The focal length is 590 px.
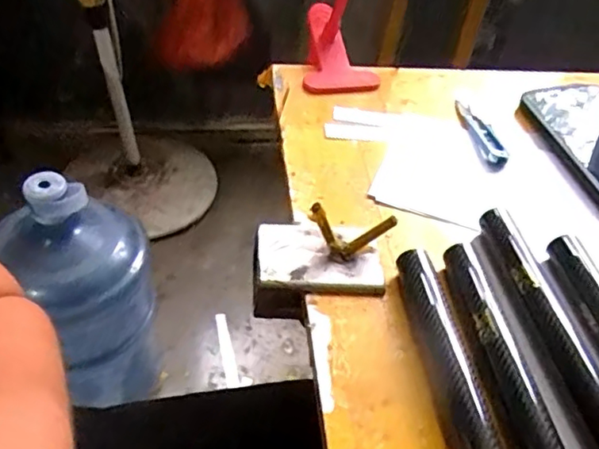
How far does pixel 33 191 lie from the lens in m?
0.79

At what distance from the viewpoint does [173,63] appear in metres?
1.57

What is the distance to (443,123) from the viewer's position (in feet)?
1.73

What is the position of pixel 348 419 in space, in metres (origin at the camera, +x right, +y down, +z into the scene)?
(0.026, 0.103, 0.315)

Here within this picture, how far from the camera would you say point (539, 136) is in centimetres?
53.5

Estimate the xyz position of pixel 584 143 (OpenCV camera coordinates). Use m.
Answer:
(0.274, -0.078, 0.583)

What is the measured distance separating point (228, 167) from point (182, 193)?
0.26m

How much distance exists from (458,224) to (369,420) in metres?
0.18

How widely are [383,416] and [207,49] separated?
135.0cm

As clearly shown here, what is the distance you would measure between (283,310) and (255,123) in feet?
4.22

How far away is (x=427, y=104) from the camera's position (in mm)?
559

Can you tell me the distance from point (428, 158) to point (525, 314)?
164mm

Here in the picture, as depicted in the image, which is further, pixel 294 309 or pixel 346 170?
pixel 346 170

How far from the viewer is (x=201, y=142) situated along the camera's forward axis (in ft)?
5.53

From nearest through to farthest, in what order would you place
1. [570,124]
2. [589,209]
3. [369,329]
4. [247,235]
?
[369,329], [589,209], [570,124], [247,235]

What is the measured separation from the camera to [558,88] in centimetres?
57.0

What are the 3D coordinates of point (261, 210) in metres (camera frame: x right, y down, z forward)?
(-0.108, -0.039, 1.671)

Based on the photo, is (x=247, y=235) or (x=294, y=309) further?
(x=247, y=235)

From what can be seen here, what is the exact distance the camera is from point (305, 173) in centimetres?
46.6

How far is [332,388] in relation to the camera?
0.33 metres

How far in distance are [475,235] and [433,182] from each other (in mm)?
59

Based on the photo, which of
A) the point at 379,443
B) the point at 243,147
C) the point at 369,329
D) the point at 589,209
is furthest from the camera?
the point at 243,147

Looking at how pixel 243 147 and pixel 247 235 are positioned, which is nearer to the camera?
pixel 247 235
